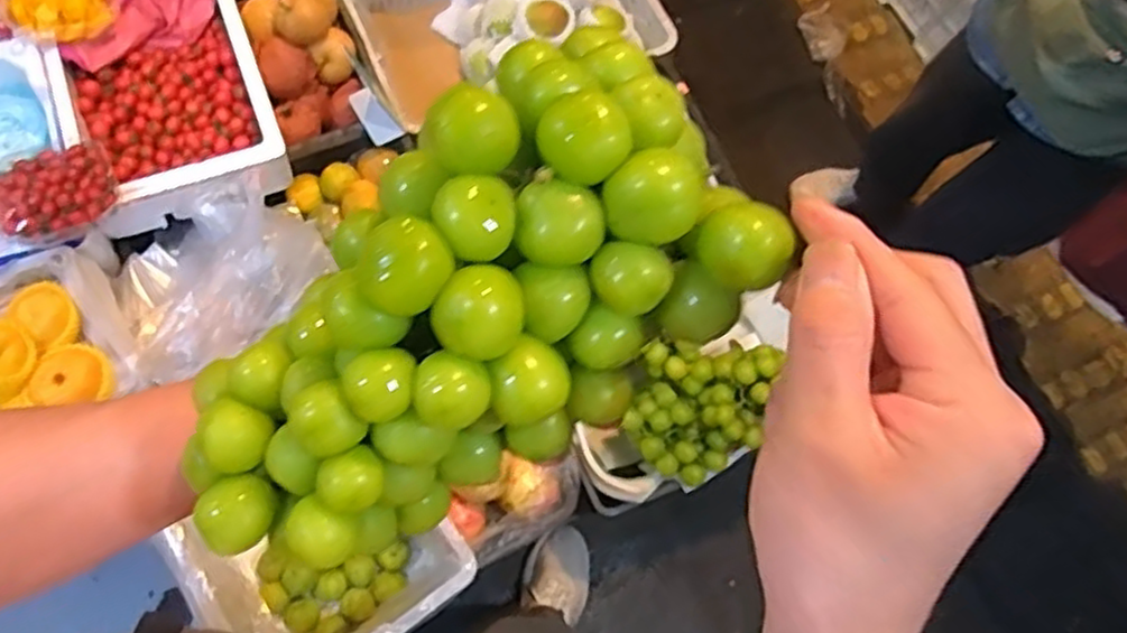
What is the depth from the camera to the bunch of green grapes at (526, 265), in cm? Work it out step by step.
Edge pixels: (204, 541), (692, 118)
Physical span parallel to the image plane ≈ 24.8 cm
Span in the image = √((692 − 204)² + (541 − 118)²) = 646 px
Focal length ≈ 780 px
Depth = focal length × physical span ÷ span in the image = 780 × 24.8 ÷ 646 = 29.9 cm
